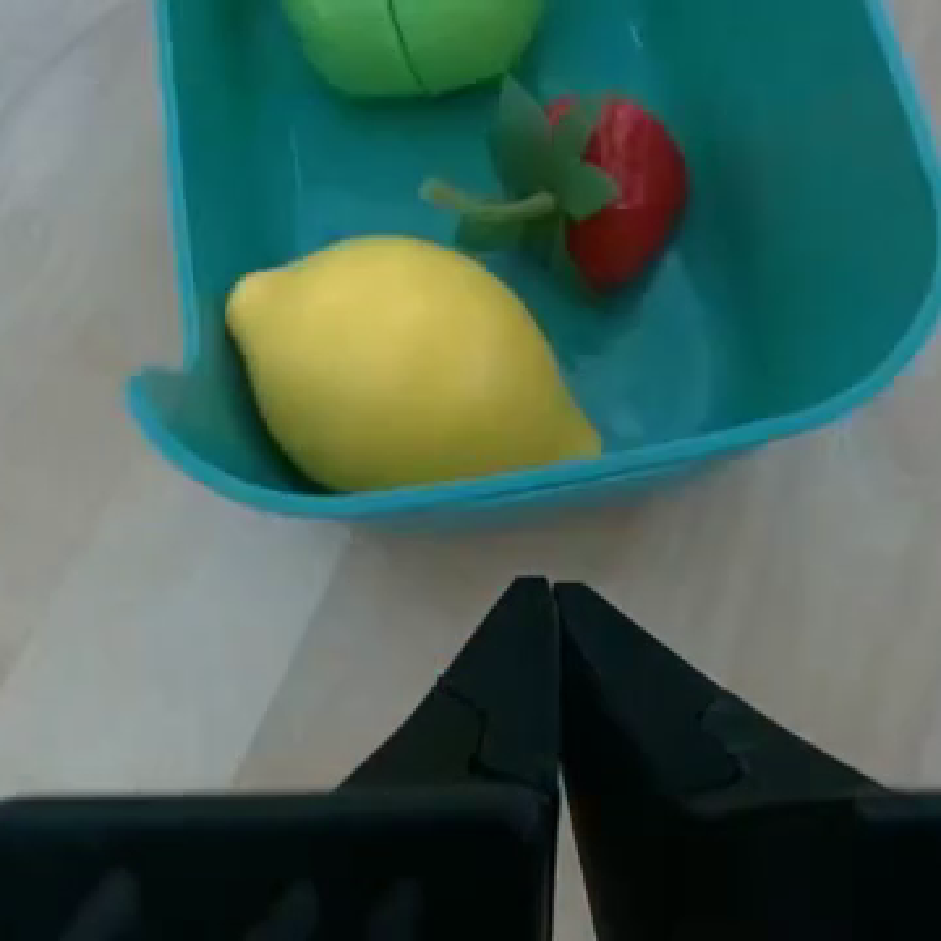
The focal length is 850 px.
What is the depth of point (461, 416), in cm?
12.5
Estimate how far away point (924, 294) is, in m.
0.106
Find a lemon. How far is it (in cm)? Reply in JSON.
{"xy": [409, 388], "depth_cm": 12.3}
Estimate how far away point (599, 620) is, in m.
0.093
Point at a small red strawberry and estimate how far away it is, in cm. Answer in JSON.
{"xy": [589, 165], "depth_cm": 15.2}
